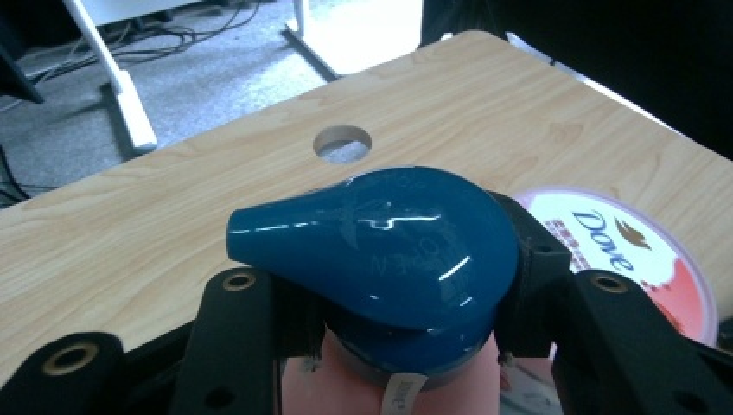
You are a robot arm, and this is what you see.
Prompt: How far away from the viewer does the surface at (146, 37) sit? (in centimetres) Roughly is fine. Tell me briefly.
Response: In camera coordinates, the surface at (146, 37) has a depth of 168 centimetres.

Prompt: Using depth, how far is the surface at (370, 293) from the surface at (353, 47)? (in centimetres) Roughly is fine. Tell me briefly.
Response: distance from the surface at (370, 293) to the surface at (353, 47) is roughly 168 centimetres

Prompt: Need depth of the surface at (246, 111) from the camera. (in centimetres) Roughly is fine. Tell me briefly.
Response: The estimated depth of the surface at (246, 111) from the camera is 132 centimetres.

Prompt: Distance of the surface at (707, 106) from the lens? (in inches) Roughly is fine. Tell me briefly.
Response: The surface at (707, 106) sits 36 inches from the camera.

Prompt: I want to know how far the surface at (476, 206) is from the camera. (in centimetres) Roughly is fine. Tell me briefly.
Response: Looking through the camera, the surface at (476, 206) is about 8 centimetres away.

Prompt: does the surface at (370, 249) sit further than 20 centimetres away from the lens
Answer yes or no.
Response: no

